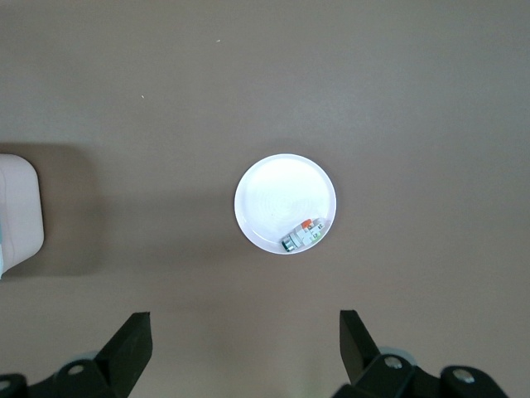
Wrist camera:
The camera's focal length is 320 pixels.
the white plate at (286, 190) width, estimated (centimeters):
18
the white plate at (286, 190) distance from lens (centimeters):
59
